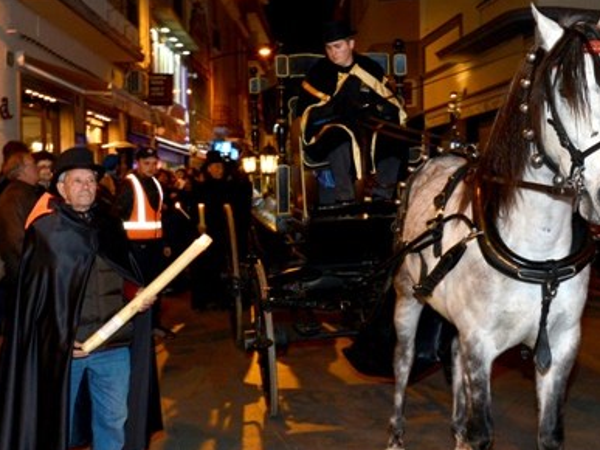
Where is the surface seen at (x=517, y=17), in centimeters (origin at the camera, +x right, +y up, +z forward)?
(414, 395, 1739)

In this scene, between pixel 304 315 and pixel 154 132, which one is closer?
pixel 304 315

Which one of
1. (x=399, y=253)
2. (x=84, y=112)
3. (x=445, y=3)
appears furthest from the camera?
(x=445, y=3)

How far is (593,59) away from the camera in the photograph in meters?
3.73

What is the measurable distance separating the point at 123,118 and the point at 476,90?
917 centimetres

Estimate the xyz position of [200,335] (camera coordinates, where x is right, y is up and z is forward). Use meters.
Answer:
(-1.22, -1.36, 10.78)

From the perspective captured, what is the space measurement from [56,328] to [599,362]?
6203 mm

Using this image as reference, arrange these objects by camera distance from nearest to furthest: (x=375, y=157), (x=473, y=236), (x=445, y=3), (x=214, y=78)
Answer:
(x=473, y=236)
(x=375, y=157)
(x=445, y=3)
(x=214, y=78)

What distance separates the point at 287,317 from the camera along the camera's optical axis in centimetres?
1178

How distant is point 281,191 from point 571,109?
4146 millimetres

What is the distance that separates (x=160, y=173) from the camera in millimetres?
15341

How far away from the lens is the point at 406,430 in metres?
6.51

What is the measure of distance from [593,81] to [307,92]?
361 cm

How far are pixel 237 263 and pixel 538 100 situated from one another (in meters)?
4.98

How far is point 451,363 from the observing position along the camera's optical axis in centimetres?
643

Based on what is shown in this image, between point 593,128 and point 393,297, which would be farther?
point 393,297

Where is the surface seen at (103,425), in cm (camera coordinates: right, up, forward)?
(-109, -111, 483)

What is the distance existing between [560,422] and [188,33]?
29.0 m

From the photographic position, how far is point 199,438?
20.9 feet

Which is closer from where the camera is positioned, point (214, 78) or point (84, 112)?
point (84, 112)

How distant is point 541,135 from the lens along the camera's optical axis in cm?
395

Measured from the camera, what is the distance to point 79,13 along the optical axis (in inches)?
646

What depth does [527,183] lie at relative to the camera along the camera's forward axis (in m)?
4.08
